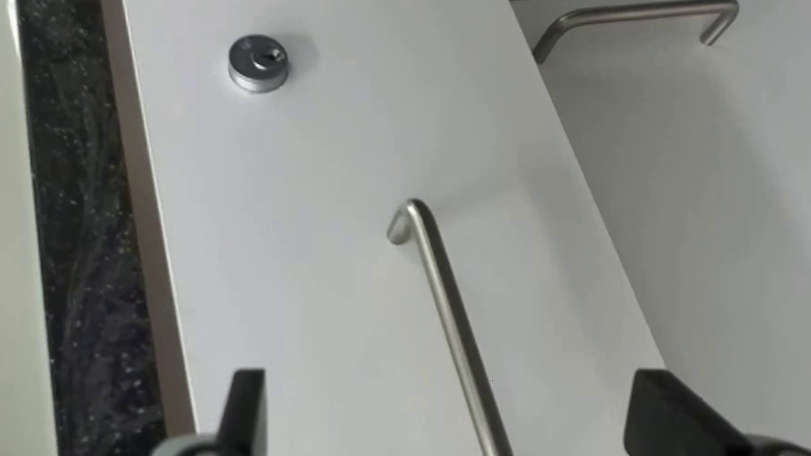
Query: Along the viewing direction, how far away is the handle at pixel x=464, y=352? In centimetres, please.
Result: 18.6 centimetres, roughly.
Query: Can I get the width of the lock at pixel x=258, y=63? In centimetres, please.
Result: Best guess: 2.2 centimetres.
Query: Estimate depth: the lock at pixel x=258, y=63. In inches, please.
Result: It's roughly 9.7 inches from the lens.
